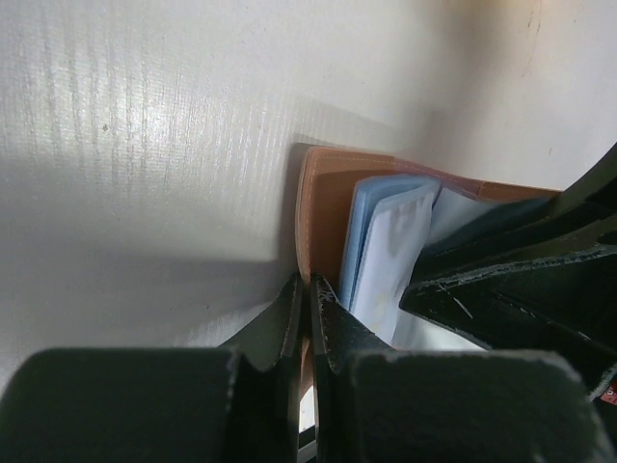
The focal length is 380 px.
pixel (350,260) depth estimate (mm): 144
pixel (531,68) distance to camera (mm): 249
pixel (86,215) distance from lens (mm): 90
Distance (pixel (531,68), pixel (350,260)) (mm): 208
